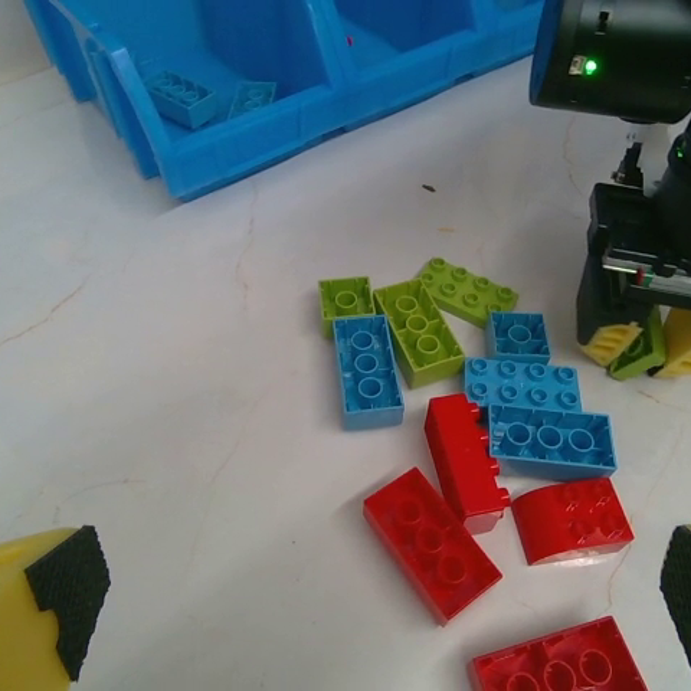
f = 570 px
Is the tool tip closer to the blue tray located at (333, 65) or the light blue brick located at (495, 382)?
the light blue brick
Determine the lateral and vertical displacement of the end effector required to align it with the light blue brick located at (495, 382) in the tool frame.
right by 6.6 cm; down by 8.2 cm
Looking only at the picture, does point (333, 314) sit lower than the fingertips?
no
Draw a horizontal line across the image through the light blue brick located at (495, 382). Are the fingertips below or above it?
below
